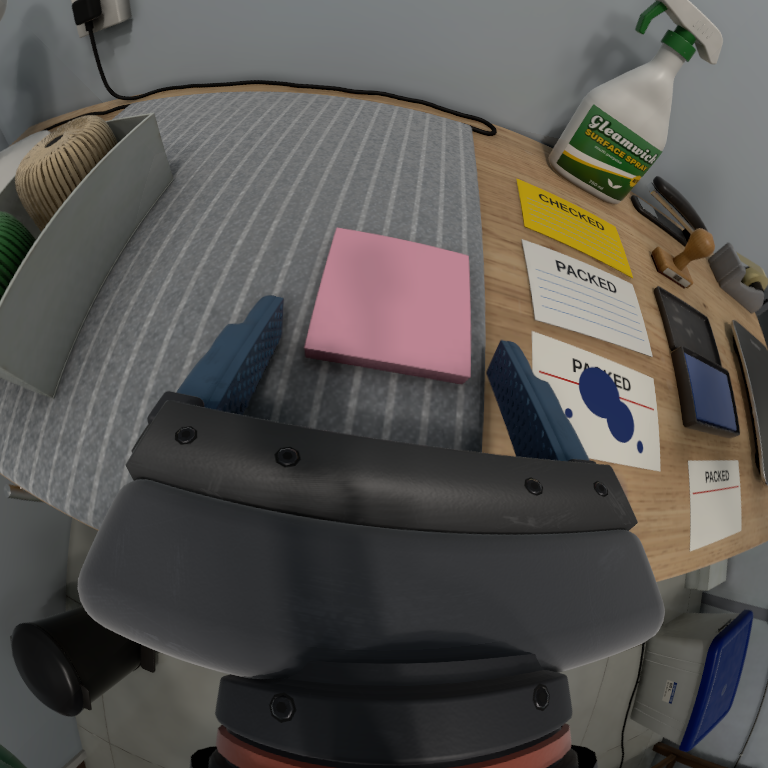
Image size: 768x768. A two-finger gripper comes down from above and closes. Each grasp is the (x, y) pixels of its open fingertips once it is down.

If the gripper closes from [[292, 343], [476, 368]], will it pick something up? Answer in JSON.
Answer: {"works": true}

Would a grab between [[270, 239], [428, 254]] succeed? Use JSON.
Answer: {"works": false, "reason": "finger_hits_object"}

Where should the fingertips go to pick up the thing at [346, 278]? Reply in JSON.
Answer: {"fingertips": [[307, 286], [477, 319]]}

